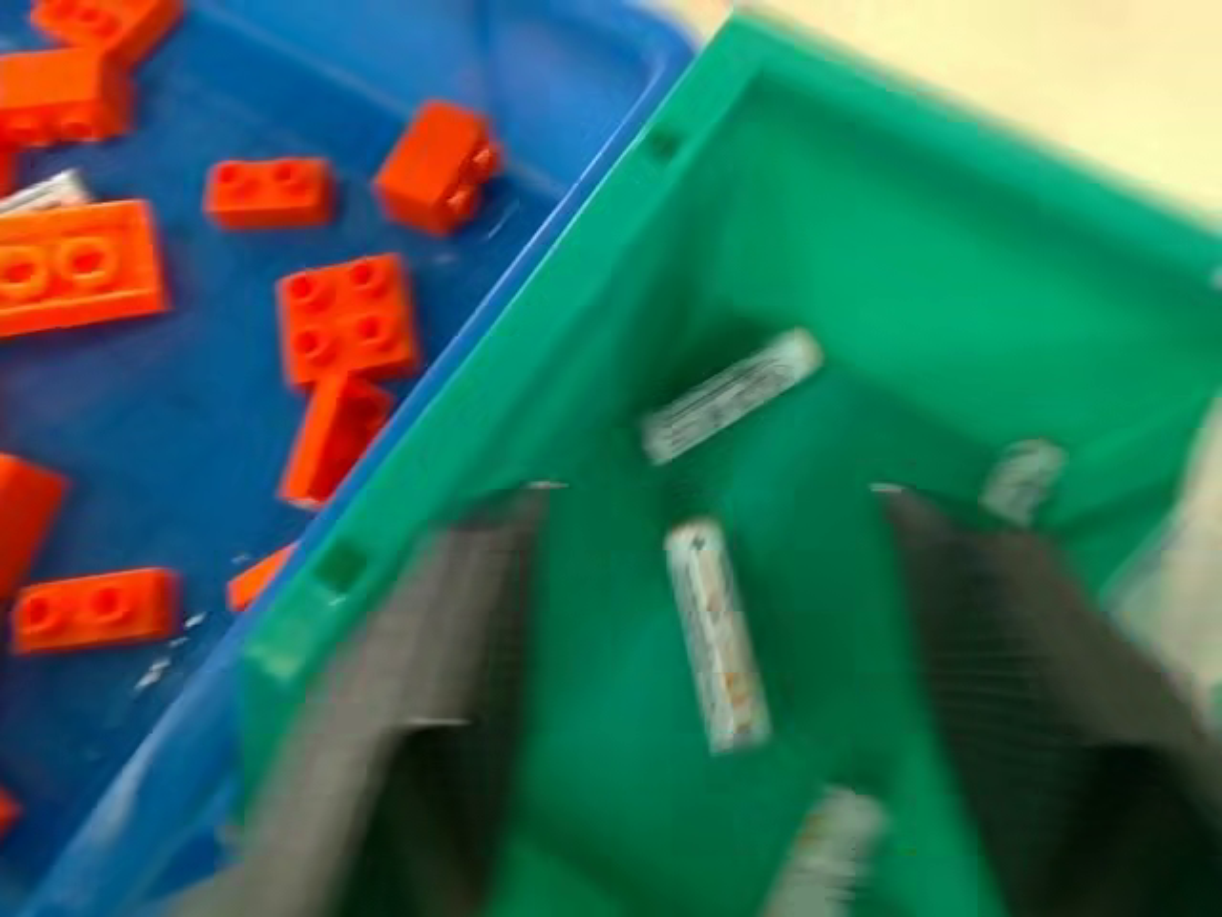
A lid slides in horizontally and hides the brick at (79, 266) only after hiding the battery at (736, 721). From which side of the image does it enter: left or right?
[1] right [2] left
[1] right
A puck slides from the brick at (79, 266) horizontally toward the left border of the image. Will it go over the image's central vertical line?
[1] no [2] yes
[1] no
